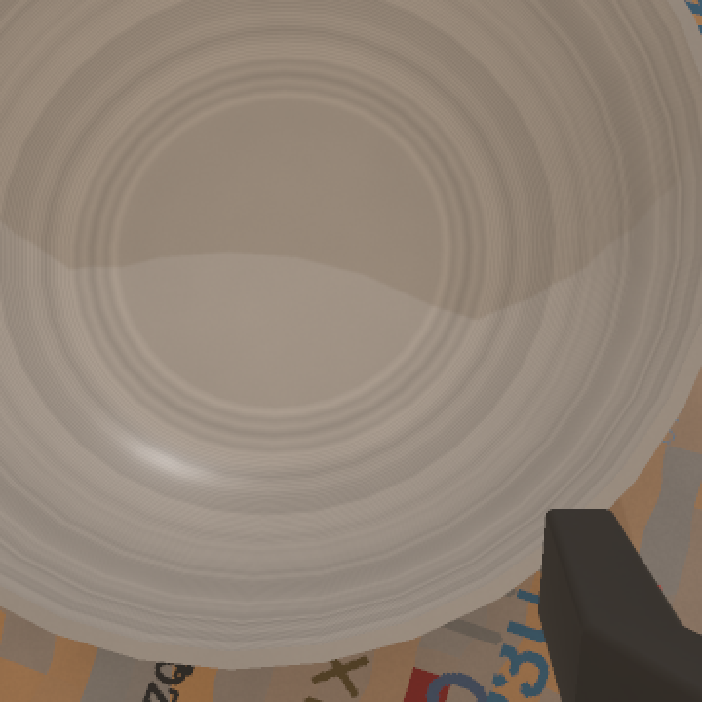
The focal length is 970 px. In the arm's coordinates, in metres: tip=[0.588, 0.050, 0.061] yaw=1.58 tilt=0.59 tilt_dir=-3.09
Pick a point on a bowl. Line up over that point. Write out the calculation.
Bowl: at (254, 297)
Where the gripper would land: (308, 565)
Error right in the picture ~ -0.016 m
Error up in the picture ~ 0.062 m
Picture right, in the arm's axes = (cos(yaw), sin(yaw)) = (cos(1.58), sin(1.58)) = (-0.009, 1.000)
Picture up, in the arm's axes = (-sin(yaw), cos(yaw)) = (-1.000, -0.009)
Move = error right * picture right + error up * picture up = -0.016 * (-0.009, 1.000) + 0.062 * (-1.000, -0.009) = (-0.062, -0.017) m
Goal = tip + move = (0.588, 0.050) + (-0.062, -0.017) = (0.526, 0.033) m
Distance to move = sqrt((-0.062)**2 + (-0.017)**2) = 0.064 m
Lined up already (within 0.02 m)? 0.064 >= 0.02, so no
